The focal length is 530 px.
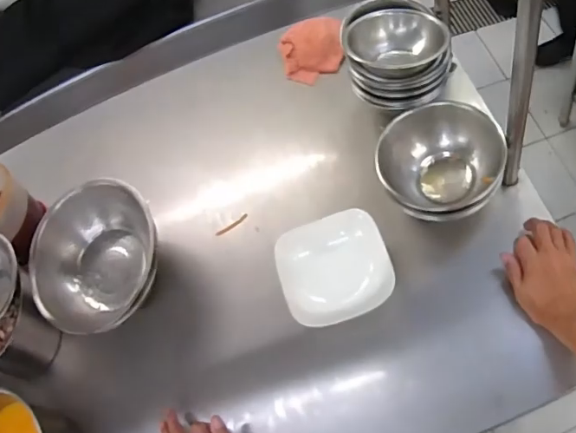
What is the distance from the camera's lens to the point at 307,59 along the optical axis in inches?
37.66

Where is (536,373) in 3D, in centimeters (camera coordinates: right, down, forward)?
(29.9, 20.3, 59.3)

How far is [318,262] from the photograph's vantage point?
2.363ft

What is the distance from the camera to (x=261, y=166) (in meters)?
0.912

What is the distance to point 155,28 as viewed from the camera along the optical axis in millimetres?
365

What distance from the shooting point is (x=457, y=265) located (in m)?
0.718

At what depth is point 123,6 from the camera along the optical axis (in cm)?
35.4

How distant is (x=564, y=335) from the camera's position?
0.564m

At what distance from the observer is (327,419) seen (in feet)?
2.239

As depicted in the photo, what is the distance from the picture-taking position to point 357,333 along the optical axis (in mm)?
733

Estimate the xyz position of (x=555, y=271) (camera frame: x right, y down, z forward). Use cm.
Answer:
(33.1, 7.3, 60.3)

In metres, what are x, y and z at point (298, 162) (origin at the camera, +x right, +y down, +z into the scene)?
(0.016, -0.089, 0.889)
